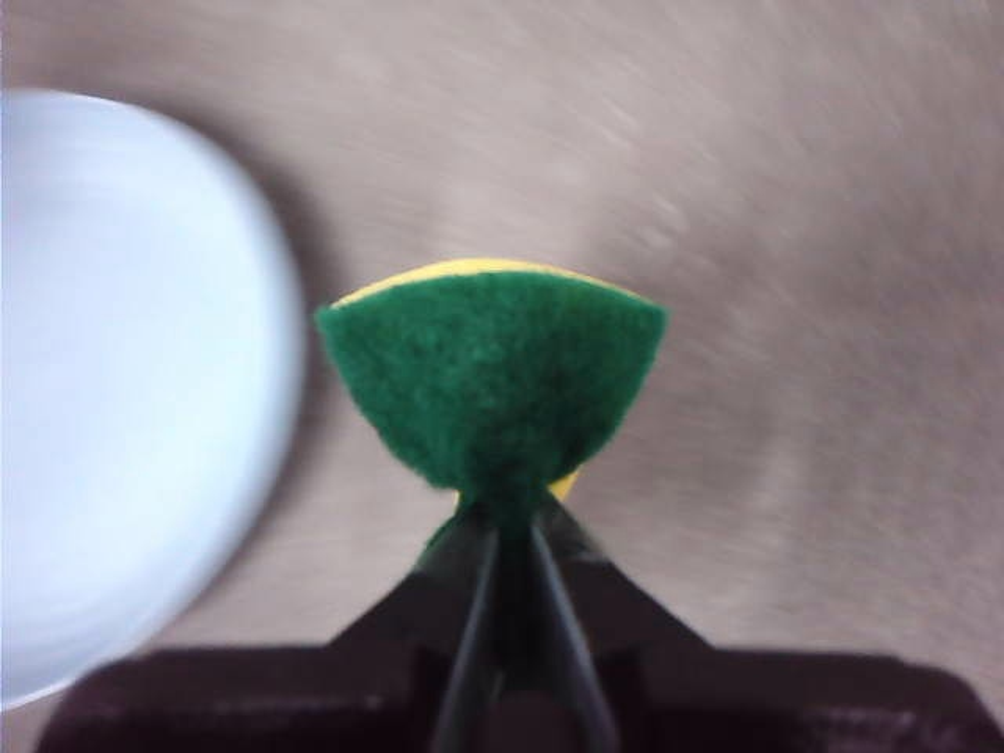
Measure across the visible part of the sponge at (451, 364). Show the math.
Real size ≈ 6.4 cm
Edge pixels: (316, 315), (616, 425)
Apparent size = √((616 - 316)² + (425 - 315)²) = 320 px
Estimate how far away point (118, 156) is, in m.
0.25
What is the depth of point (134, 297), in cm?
24.8
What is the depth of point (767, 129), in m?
0.24
